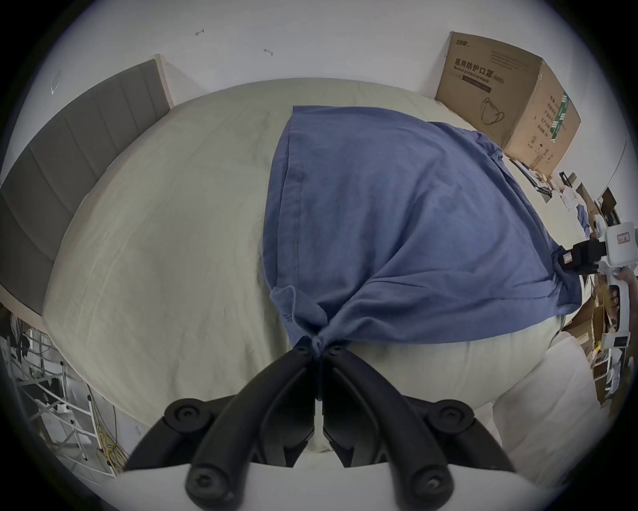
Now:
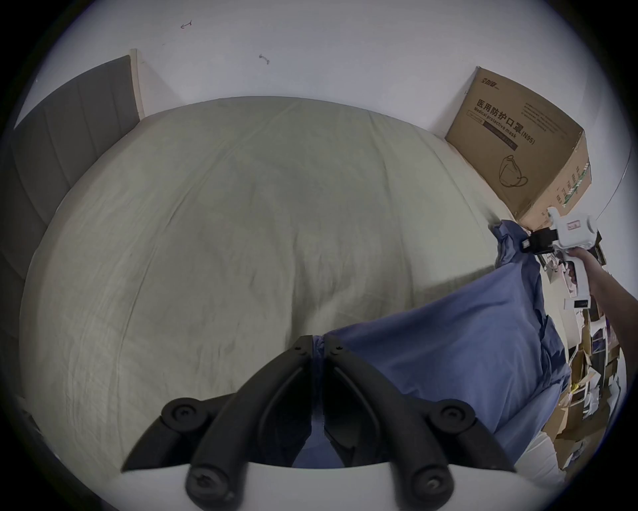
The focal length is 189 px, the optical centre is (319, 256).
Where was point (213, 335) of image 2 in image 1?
[243, 154]
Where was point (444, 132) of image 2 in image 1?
[433, 93]
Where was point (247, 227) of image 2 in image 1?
[265, 125]
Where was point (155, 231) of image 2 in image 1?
[210, 136]
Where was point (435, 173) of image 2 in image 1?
[405, 108]
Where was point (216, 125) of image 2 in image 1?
[240, 98]
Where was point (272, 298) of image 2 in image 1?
[276, 140]
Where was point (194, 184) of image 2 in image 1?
[232, 119]
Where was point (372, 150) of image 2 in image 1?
[351, 98]
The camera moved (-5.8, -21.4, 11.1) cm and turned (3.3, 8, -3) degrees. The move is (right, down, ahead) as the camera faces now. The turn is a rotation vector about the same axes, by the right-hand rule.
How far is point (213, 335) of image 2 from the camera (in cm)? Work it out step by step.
Same point in image 1: (243, 154)
Lens distortion: too large to triangulate
Estimated depth ~ 13.0 cm
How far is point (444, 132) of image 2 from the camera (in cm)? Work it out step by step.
Same point in image 1: (433, 93)
Lens distortion: too large to triangulate
Estimated depth ~ 71.5 cm
